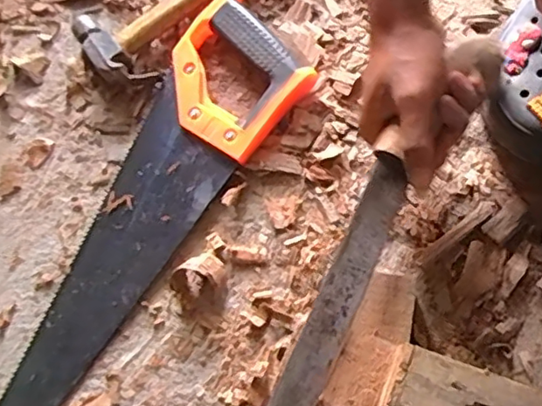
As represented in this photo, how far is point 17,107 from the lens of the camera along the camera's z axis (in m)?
0.564

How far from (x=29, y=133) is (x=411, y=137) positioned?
0.345 m

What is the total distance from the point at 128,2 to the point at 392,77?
306mm

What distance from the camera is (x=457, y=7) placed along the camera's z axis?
1.722 feet

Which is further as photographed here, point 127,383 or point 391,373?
point 127,383

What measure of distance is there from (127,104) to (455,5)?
12.11 inches

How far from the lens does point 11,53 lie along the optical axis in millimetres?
578

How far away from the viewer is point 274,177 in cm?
49.5

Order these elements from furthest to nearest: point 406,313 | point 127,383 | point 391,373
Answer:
point 127,383 > point 406,313 > point 391,373

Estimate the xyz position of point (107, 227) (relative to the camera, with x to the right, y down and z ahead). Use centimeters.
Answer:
(-12.7, 1.9, 50.2)

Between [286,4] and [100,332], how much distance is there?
32.4cm

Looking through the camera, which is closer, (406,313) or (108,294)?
(406,313)

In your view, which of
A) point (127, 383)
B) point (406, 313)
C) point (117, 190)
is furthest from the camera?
point (117, 190)

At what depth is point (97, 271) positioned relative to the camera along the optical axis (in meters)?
0.490

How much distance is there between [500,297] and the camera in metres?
0.425

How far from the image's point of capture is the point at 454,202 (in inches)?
18.23

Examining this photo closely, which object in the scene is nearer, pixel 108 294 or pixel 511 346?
pixel 511 346

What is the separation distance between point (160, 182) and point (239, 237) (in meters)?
0.080

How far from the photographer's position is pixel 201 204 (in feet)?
1.612

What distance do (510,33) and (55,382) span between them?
0.446 m

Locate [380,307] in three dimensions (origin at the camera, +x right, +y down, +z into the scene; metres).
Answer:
(0.077, 0.073, 0.409)

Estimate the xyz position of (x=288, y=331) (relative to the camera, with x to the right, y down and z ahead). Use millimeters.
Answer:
(15, 97, 453)

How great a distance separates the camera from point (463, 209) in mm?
459
